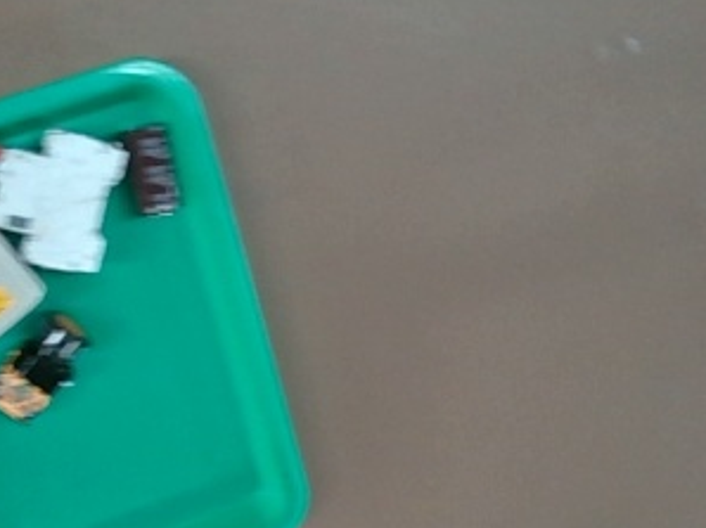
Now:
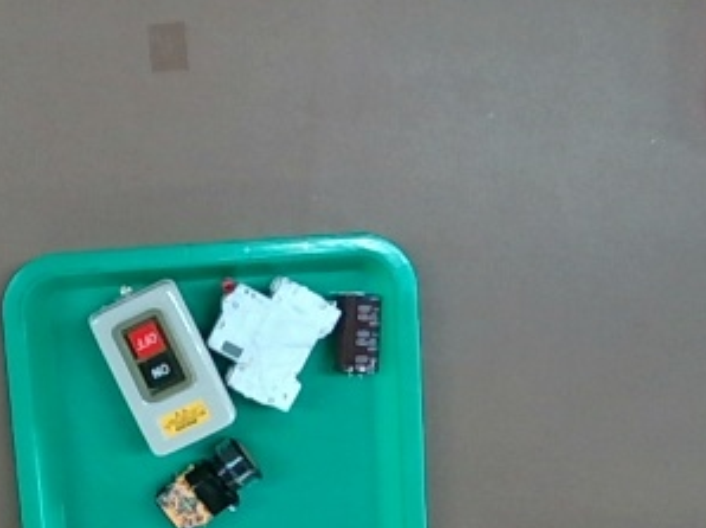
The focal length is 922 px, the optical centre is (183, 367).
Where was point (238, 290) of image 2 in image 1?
[6, 156]
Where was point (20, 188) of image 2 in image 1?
out of view
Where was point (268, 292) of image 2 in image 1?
[41, 150]
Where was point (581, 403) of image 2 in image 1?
[401, 184]
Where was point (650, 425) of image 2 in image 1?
[474, 189]
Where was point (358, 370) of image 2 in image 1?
[161, 209]
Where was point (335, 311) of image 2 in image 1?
[119, 153]
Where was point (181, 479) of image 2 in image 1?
[6, 368]
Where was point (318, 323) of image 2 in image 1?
[103, 171]
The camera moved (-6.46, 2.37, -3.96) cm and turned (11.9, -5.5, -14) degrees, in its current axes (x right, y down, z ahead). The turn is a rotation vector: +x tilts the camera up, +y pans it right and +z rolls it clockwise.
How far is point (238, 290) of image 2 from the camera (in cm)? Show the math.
Same point in image 1: (6, 156)
Lens distortion: small
Without the rotation = (6, 156) rotated by (-11.9, 5.5, 14) degrees = (131, 326)
Shift in x = 131 − 238 = -107 px
Pixels from centre = 131 − 183 = -52 px
Depth = (focal length × move right − pixels from centre × move ahead) / shift = (922 × (-6.46) − (-52) × (-3.96)) / (-107) = (-5956.12 − 205.92) / (-107) = -6162.04 / (-107) = 57.6 cm
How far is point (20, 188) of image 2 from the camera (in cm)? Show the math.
Same point in image 1: out of view, so can't triangulate
Depth ≈ 59.1 cm
